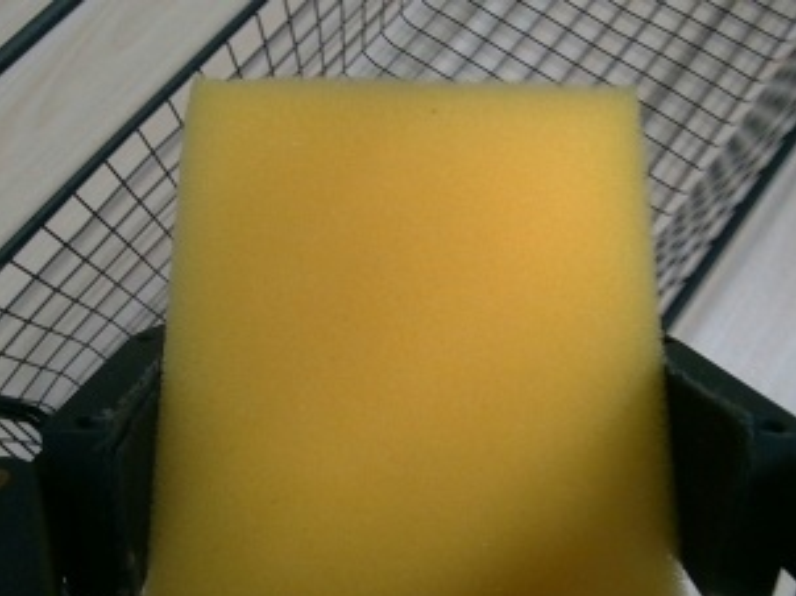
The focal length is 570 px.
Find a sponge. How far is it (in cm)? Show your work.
Position in the image: (407, 357)
Edges: (164, 356), (660, 356)
Apparent size = 660 - 164 = 496 px
Physical size: about 6.6 cm
Distance from the camera = focal length * physical size / apparent size = 570 * 6.6 / 496 = 7.6 cm
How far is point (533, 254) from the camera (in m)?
0.076
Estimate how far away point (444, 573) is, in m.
0.069
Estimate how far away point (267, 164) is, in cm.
7.6
